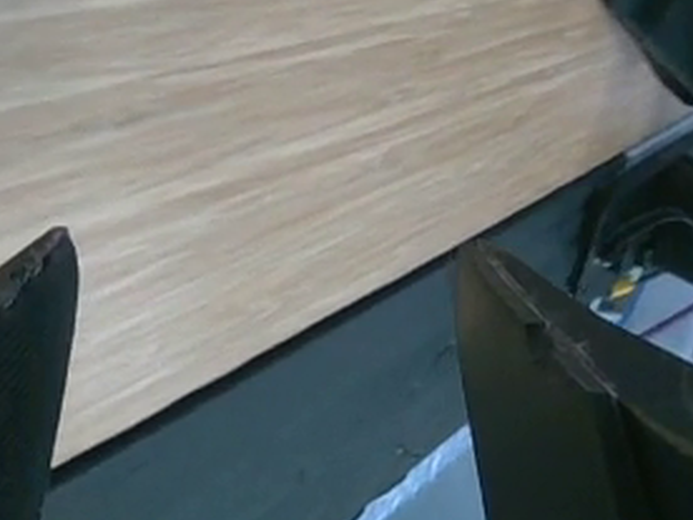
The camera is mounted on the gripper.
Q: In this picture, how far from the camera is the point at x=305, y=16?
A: It's 241 millimetres away.
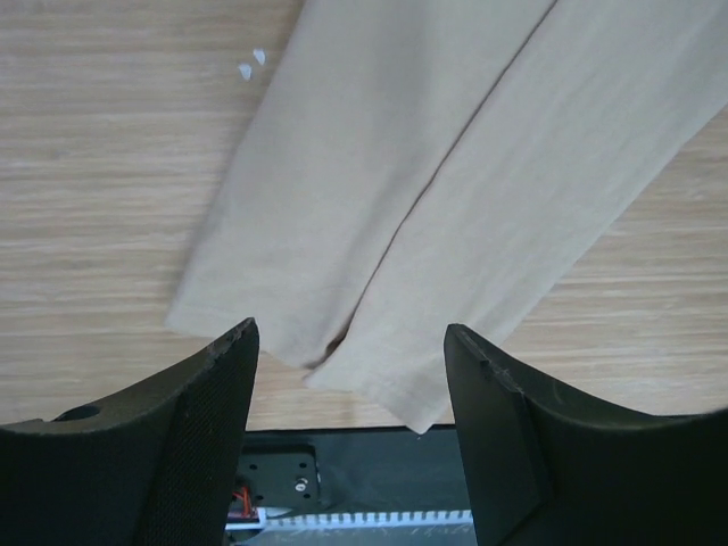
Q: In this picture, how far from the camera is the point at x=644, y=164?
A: It's 253 millimetres away.
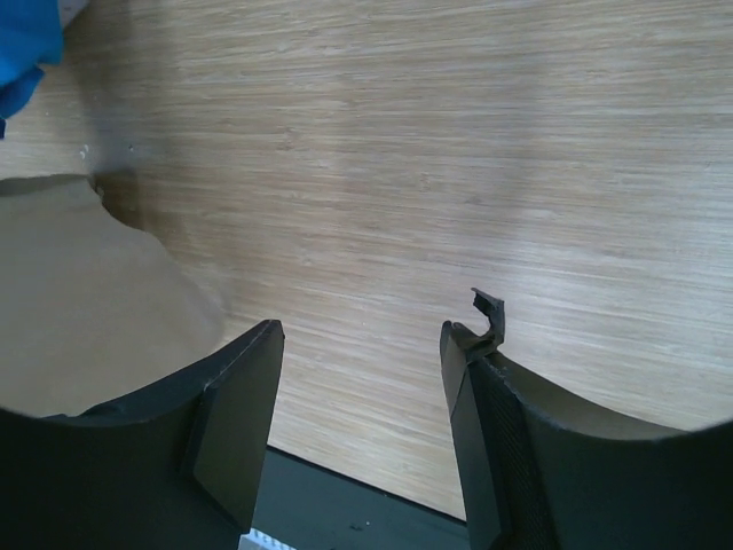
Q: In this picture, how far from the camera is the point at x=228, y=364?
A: It's 99 millimetres away.
